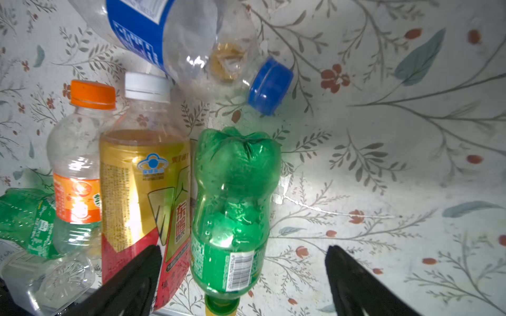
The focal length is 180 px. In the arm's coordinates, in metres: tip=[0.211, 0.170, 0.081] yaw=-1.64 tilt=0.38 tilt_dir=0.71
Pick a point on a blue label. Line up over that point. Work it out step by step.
Blue label: pixel (137, 18)
Spot straight below the gripper: (255, 230)
Error right in the picture ≈ -0.067 m
Error up in the picture ≈ 0.120 m
Picture right, in the arm's axes = (cos(yaw), sin(yaw)) = (cos(-1.64), sin(-1.64)) = (-0.069, -0.998)
Picture up, in the arm's axes = (-sin(yaw), cos(yaw)) = (0.998, -0.069)
Move = error right × picture right + error up × picture up = -0.067 × (-0.069, -0.998) + 0.120 × (0.998, -0.069) = (0.124, 0.059) m
Target = tip + move = (0.211, 0.170) + (0.124, 0.059) = (0.335, 0.229) m
Length of the move = √(0.124² + 0.059²) = 0.137 m
Lined up to begin with (within 0.02 m)? 0.137 ≥ 0.02, so no
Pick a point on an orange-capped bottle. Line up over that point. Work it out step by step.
Orange-capped bottle: pixel (74, 136)
Spot straight below the gripper: (255, 230)
Error right in the picture ≈ -0.156 m
Error up in the picture ≈ 0.053 m
Picture right, in the arm's axes = (cos(yaw), sin(yaw)) = (cos(-1.64), sin(-1.64)) = (-0.069, -0.998)
Picture up, in the arm's axes = (-sin(yaw), cos(yaw)) = (0.998, -0.069)
Move = error right × picture right + error up × picture up = -0.156 × (-0.069, -0.998) + 0.053 × (0.998, -0.069) = (0.064, 0.152) m
Target = tip + move = (0.211, 0.170) + (0.064, 0.152) = (0.275, 0.322) m
Length of the move = √(0.064² + 0.152²) = 0.165 m
Lined up to begin with (within 0.02 m)? 0.165 ≥ 0.02, so no
